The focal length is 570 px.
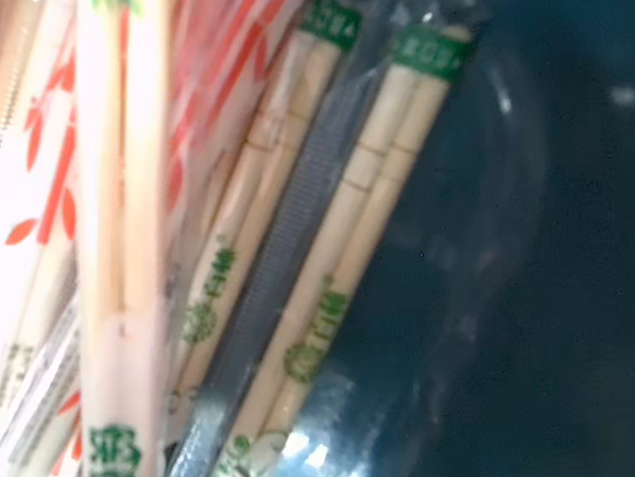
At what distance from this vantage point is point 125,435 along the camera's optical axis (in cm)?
7.2

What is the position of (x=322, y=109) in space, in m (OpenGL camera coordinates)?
(0.000, 0.021, -0.105)

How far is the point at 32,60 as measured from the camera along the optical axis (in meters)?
0.082

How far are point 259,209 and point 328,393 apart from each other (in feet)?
0.127

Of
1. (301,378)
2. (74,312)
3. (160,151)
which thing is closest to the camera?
(160,151)

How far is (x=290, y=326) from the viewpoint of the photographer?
0.369 ft

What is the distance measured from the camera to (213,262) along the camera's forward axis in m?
0.106

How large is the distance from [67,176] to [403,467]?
83mm

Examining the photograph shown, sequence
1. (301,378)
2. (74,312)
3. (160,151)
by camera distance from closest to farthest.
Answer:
1. (160,151)
2. (74,312)
3. (301,378)

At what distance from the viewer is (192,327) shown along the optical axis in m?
0.107

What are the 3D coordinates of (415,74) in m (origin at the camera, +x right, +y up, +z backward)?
(0.015, 0.026, -0.103)

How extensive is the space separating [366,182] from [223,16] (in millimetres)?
37

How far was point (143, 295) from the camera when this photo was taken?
0.071 m

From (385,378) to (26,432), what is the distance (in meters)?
0.069

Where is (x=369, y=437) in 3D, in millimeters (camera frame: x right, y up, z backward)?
(8, -36, -124)

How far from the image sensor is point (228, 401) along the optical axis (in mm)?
115

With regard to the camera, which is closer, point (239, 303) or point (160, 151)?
point (160, 151)

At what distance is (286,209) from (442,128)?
2.9 cm

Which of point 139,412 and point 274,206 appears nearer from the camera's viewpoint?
point 139,412

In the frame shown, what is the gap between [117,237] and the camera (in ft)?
0.226

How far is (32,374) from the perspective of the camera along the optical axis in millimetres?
93

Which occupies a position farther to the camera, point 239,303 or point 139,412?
point 239,303

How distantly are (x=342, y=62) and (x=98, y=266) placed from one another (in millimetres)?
55
